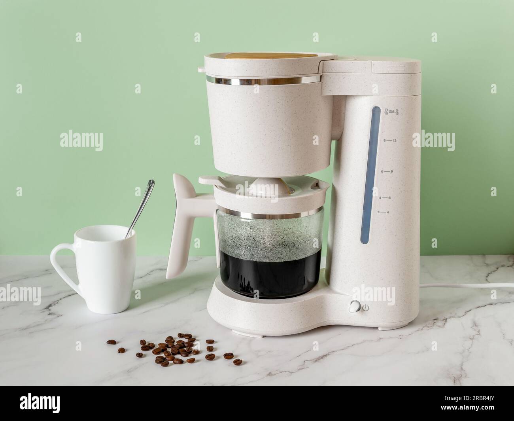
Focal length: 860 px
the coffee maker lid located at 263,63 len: 14.0 cm
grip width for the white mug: 9.2 cm
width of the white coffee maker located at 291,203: 27.5 cm
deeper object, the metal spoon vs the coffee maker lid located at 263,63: The metal spoon
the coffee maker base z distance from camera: 96.2 cm
